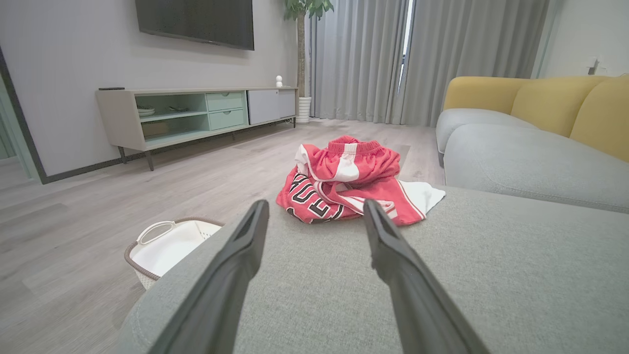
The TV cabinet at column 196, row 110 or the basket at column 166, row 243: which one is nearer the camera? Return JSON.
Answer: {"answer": "basket"}
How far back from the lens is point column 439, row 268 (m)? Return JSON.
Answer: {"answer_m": 0.26}
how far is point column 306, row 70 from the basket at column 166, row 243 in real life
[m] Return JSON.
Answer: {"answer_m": 3.80}
